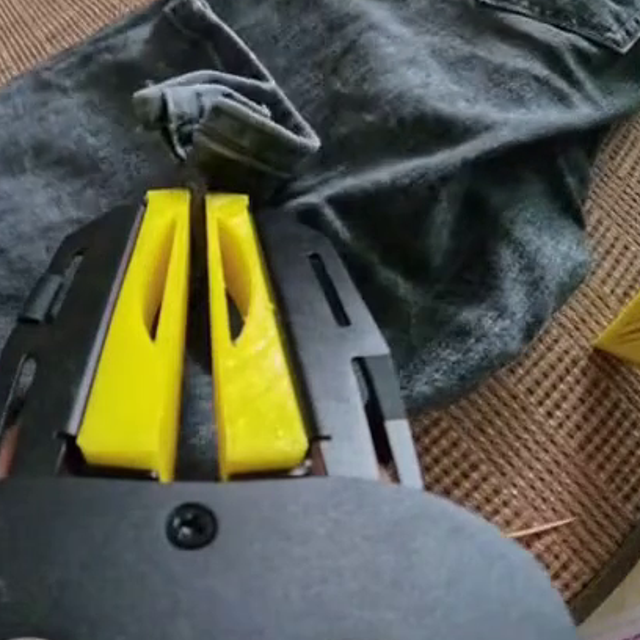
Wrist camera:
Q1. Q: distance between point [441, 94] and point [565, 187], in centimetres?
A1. approx. 8.6 centimetres

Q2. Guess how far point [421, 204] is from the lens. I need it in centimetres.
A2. approx. 20.0 centimetres

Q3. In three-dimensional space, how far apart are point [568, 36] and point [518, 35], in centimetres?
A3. approx. 3.5 centimetres

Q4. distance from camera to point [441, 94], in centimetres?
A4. approx. 21.8 centimetres

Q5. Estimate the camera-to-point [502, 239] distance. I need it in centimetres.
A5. approx. 20.0 centimetres

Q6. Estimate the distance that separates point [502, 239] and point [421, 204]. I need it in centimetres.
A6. approx. 4.2 centimetres

